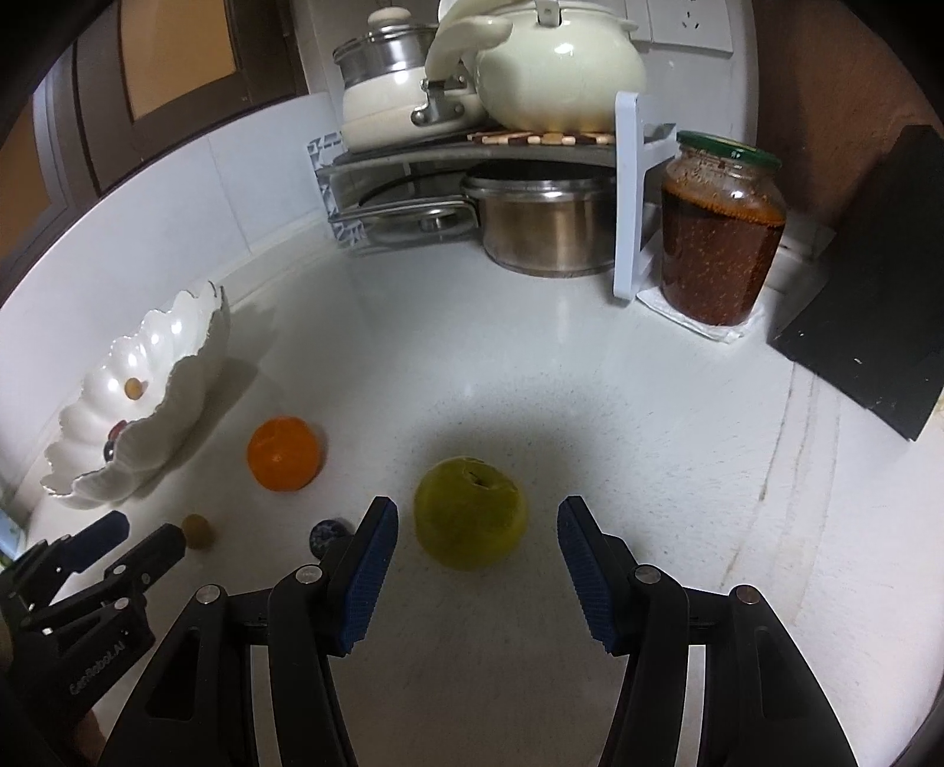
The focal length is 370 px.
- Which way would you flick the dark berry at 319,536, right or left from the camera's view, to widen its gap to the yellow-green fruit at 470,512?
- Left.
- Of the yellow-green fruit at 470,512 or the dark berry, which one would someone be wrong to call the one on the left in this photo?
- The yellow-green fruit.
